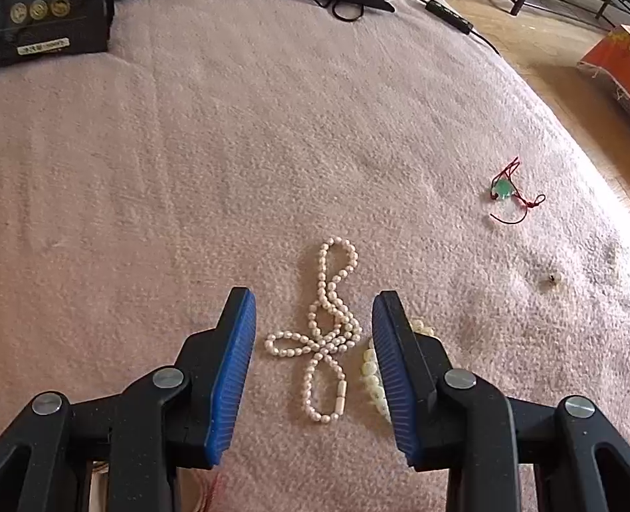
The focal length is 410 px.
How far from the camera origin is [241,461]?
175 millimetres

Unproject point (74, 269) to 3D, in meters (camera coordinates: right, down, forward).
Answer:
(-0.129, 0.011, 0.195)

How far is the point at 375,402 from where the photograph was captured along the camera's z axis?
0.20 meters

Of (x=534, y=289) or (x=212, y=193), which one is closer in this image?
(x=212, y=193)

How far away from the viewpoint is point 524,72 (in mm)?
1144

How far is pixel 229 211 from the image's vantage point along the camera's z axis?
238 mm

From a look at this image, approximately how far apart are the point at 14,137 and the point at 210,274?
0.17 metres

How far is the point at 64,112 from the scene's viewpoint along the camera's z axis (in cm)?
24.1

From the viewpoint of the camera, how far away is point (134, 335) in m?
0.19

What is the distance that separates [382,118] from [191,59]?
0.17 m

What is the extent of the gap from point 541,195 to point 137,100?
0.34 metres

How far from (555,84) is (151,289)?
1475 millimetres

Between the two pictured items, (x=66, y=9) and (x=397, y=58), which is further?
(x=397, y=58)

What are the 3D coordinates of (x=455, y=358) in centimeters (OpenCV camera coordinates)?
(8.3, 6.3, 23.0)

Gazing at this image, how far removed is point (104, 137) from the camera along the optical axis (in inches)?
9.42

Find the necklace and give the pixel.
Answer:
[325, 332]

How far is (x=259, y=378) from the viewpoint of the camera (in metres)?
0.20

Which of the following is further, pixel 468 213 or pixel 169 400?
pixel 468 213
